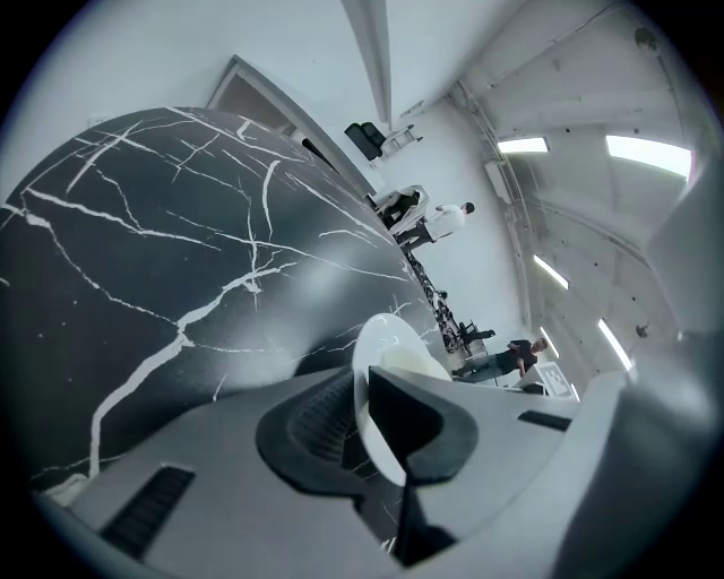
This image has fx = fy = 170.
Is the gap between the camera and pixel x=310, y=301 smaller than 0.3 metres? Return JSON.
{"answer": true}

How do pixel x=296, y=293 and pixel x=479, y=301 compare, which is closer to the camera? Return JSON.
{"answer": "pixel x=296, y=293"}

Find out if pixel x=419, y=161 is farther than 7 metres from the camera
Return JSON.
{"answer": false}

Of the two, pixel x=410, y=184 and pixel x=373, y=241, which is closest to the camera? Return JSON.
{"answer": "pixel x=373, y=241"}

